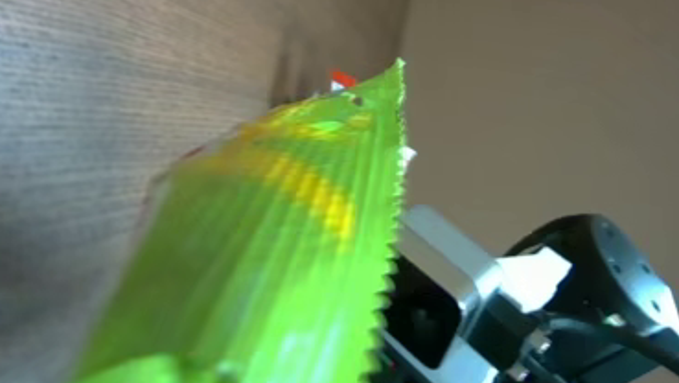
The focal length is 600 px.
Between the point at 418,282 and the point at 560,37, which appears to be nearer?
the point at 418,282

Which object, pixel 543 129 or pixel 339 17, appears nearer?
pixel 339 17

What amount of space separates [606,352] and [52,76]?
234 millimetres

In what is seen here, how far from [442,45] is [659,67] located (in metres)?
0.318

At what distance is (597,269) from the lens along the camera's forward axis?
23.8 centimetres

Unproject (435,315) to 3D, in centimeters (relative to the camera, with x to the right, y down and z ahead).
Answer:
(3.0, 4.0, 18.8)

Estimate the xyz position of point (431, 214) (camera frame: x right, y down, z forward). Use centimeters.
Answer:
(3.0, 0.8, 19.6)

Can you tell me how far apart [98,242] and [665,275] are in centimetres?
89.4

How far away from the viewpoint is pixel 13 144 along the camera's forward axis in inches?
7.48

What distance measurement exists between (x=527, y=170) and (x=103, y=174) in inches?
30.41

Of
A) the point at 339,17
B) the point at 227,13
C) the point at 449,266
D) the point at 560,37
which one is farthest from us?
the point at 560,37

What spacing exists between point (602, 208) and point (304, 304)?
0.922 meters

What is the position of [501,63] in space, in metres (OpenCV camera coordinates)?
(0.244, -0.192, 0.901)

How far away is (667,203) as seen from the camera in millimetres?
883

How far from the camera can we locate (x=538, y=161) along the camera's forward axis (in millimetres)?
907

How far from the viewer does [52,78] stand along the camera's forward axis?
20.1 centimetres

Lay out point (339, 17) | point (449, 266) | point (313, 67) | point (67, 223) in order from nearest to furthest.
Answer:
point (449, 266), point (67, 223), point (313, 67), point (339, 17)

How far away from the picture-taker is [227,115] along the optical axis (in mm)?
346

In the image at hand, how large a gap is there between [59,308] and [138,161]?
70mm

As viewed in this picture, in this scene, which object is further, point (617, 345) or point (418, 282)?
point (617, 345)

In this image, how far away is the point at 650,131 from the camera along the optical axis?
87.4 cm

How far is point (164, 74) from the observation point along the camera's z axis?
27.0 centimetres

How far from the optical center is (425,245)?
186 millimetres
